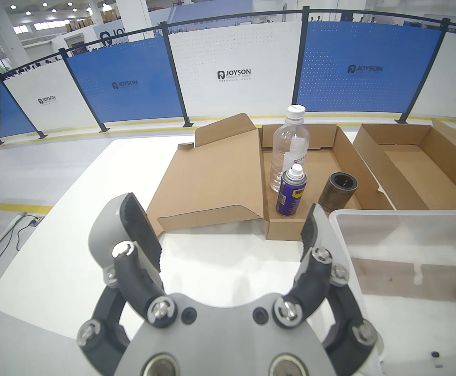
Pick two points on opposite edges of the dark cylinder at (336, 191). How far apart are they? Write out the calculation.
Physical size ≈ 4.8 cm
Opposite edges: (325, 184), (348, 199)
Size in the image = √((348 − 325)² + (199 − 184)²) = 27 px
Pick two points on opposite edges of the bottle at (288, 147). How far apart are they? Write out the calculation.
Physical size ≈ 6.2 cm
Opposite edges: (272, 147), (307, 149)
Size in the image = √((307 − 272)² + (149 − 147)²) = 35 px
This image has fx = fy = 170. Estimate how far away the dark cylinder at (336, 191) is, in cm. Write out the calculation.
Distance = focal length × physical size ÷ size in the image = 170 × 4.8 ÷ 27 = 30.2 cm
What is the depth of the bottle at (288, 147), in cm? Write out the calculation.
Distance = focal length × physical size ÷ size in the image = 170 × 6.2 ÷ 35 = 30.1 cm
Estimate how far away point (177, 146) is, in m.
0.561
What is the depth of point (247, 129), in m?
0.490
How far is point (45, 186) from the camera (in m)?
1.891
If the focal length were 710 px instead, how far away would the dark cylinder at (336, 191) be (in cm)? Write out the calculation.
Distance = focal length × physical size ÷ size in the image = 710 × 4.8 ÷ 27 = 126.2 cm
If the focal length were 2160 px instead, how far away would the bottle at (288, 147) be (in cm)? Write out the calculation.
Distance = focal length × physical size ÷ size in the image = 2160 × 6.2 ÷ 35 = 382.6 cm
